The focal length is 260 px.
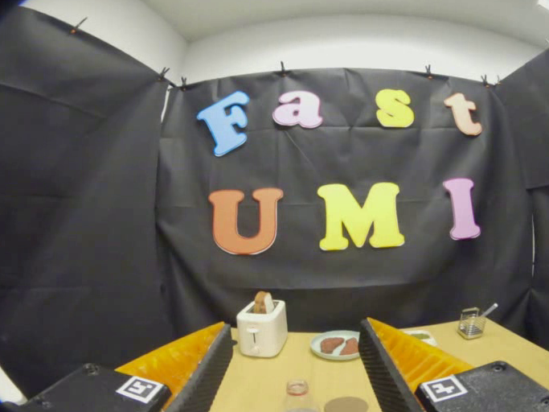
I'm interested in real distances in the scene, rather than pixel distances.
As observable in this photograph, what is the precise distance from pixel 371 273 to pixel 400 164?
0.542m

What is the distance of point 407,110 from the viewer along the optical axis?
1035mm

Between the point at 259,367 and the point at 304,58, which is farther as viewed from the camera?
the point at 304,58

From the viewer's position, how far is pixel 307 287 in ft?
3.182

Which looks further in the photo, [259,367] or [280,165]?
[280,165]

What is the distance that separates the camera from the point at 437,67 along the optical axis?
1153mm

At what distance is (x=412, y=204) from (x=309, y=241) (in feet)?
1.526

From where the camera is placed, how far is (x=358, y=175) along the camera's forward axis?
103.5 cm

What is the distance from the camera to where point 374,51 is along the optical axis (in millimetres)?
1280

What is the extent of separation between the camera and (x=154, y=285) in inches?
39.64

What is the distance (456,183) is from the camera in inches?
35.99

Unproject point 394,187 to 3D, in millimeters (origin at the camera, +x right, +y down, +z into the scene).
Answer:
(495, -91, 995)

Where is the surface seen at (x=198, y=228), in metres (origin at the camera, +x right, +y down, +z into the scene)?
(-0.334, 0.111, 1.092)

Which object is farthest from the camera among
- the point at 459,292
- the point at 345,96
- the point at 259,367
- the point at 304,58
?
the point at 304,58

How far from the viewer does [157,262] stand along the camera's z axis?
41.26 inches

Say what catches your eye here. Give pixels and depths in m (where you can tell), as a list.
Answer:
- round brown coaster [346,407]: 0.379 m
- clear glass cup [470,323]
- plate [316,347]: 0.740 m
- wooden table [256,408]: 0.399 m
- white toaster [261,327]: 0.685 m

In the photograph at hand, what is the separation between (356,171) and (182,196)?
0.761 meters

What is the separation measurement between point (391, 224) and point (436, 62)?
1.323 m
